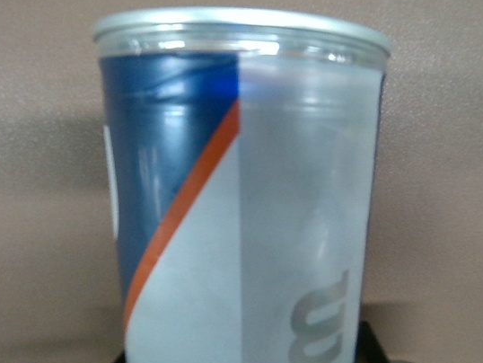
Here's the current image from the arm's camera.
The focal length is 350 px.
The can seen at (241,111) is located 0.123 meters from the end effector's fingertips.
